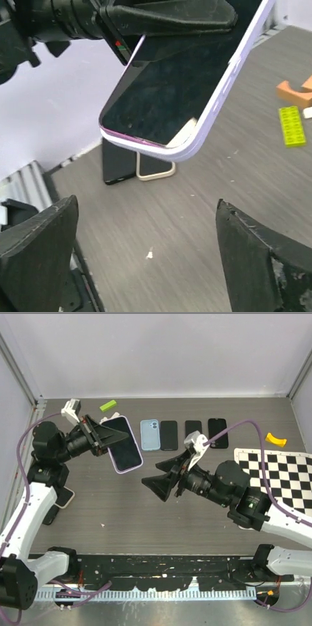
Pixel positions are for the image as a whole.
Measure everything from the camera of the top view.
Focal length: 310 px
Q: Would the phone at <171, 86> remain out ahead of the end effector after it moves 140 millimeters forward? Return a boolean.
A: False
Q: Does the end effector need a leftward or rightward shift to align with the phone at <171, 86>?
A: It's right for the phone at <171, 86>.
